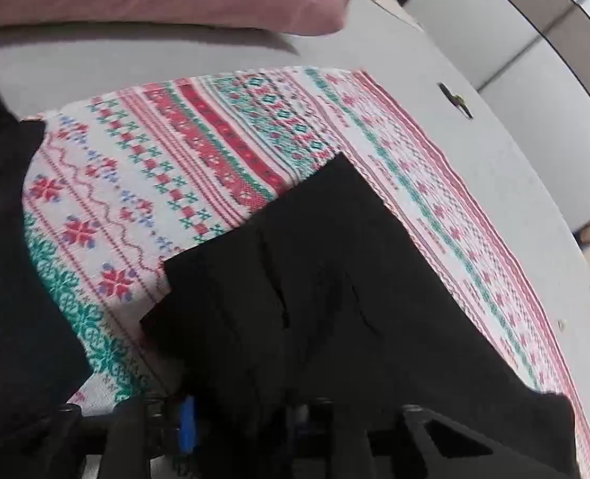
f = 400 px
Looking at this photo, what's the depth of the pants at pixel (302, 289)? The pants at pixel (302, 289) sits about 17.5 cm away.
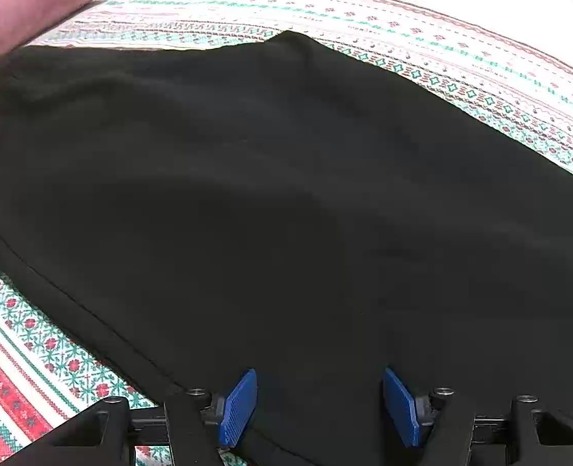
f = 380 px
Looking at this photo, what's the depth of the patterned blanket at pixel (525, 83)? The patterned blanket at pixel (525, 83) sits about 25.4 cm away.
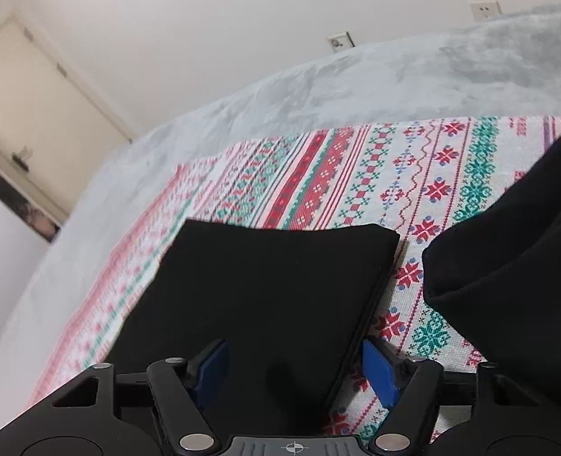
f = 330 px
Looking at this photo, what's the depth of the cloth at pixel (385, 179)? The cloth at pixel (385, 179) sits about 20.9 cm away.
